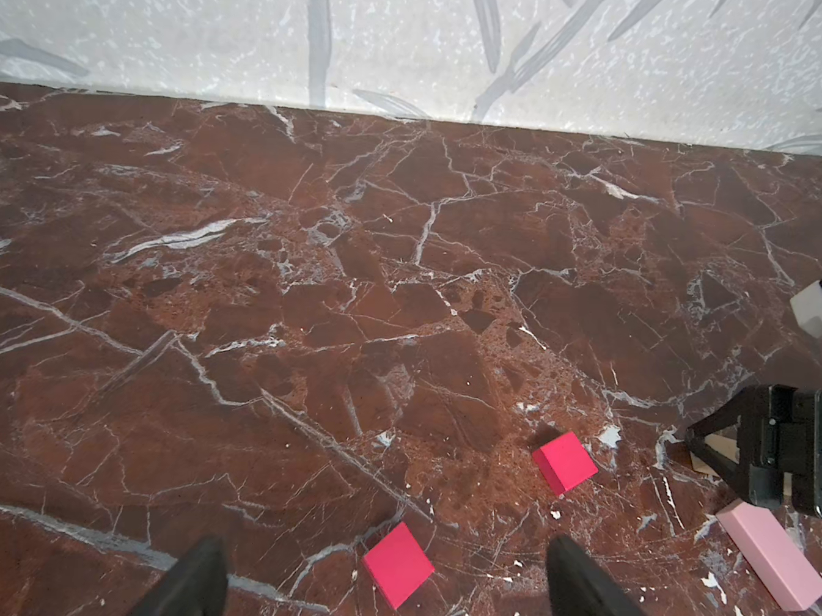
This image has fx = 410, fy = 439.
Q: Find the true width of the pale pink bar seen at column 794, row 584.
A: 0.03 m
